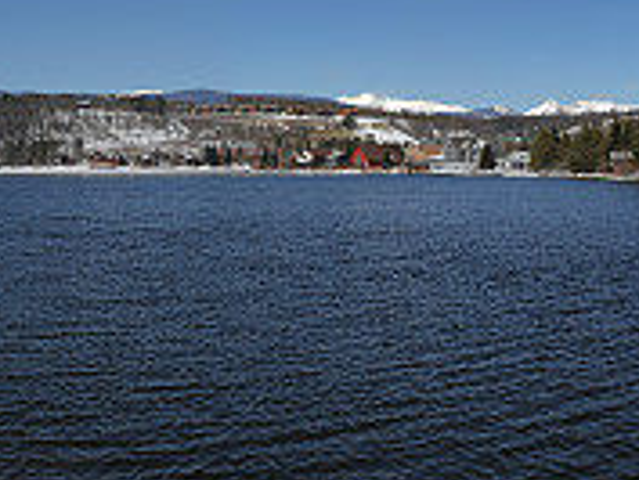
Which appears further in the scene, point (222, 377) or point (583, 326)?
point (583, 326)

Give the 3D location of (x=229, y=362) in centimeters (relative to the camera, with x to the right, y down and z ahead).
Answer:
(-177, 261, 2606)

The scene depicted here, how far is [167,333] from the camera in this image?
3020 cm

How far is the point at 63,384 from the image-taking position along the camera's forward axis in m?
23.9

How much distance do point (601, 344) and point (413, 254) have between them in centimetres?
2666

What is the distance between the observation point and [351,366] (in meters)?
25.3

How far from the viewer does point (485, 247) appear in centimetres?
5838

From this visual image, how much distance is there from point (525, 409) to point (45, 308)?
18077 mm

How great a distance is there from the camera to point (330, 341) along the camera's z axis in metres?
28.6

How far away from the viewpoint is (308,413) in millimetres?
20911

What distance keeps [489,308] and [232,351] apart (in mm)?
9578

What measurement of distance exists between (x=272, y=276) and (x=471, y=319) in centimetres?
1397

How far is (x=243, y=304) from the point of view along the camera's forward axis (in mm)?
35879

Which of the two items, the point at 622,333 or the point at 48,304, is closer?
the point at 622,333

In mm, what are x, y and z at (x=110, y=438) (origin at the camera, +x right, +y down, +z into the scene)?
(-3140, 3097, 19395)

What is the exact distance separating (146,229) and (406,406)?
182 feet

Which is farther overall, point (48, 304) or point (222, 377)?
point (48, 304)

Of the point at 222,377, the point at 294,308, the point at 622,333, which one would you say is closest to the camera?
the point at 222,377

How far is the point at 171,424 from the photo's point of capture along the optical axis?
20325 millimetres

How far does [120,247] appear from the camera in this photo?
59.5m

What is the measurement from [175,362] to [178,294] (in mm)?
12808

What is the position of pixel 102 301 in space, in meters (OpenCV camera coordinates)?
(-6.18, 1.82, 36.84)

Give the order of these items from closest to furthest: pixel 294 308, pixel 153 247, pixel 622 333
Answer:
pixel 622 333 < pixel 294 308 < pixel 153 247
